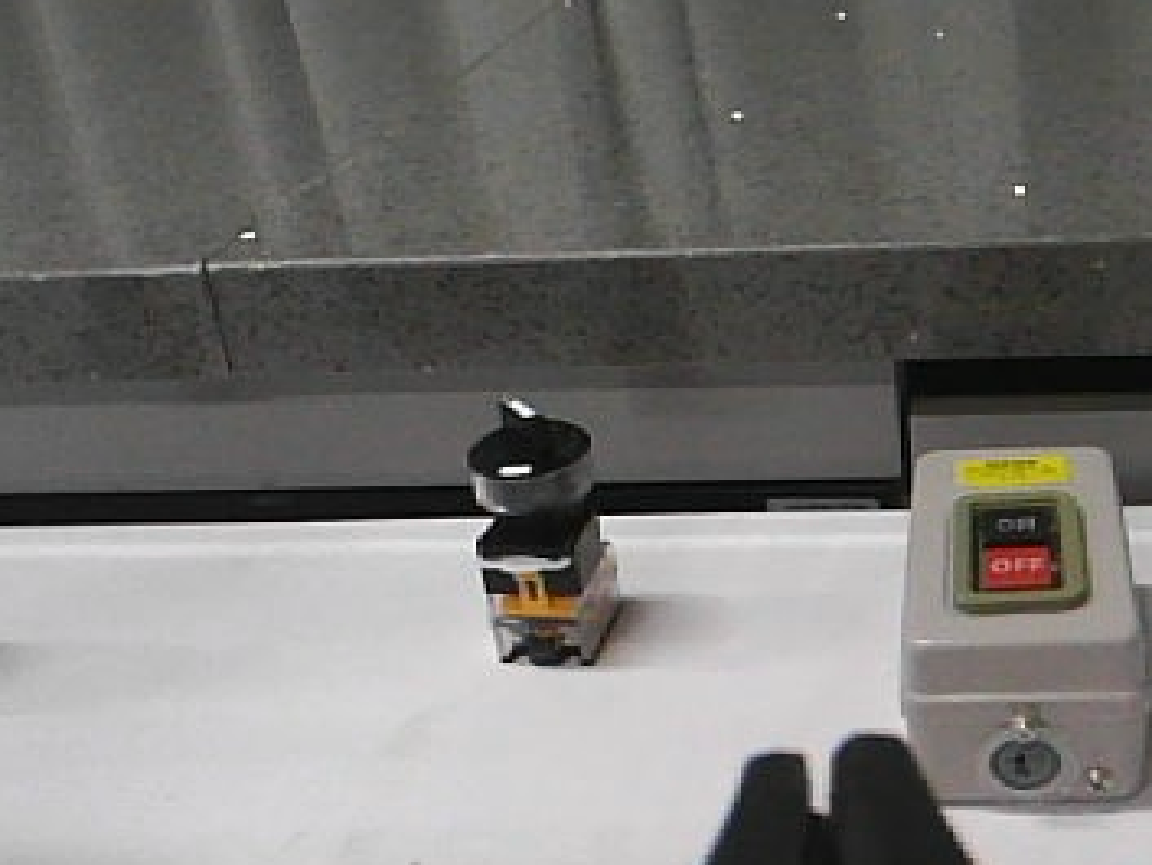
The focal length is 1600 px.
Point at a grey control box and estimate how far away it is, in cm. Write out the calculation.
Position in the image: (1023, 615)
Edges: (905, 625), (1140, 625)
Size in pixels = 1140 − 905 = 235 px
Real size ≈ 5.5 cm
Depth = focal length × real size / size in pixels = 1600 × 5.5 / 235 = 37.4 cm
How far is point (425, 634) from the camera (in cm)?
49.1
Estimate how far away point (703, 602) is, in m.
0.496
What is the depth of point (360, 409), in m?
0.550
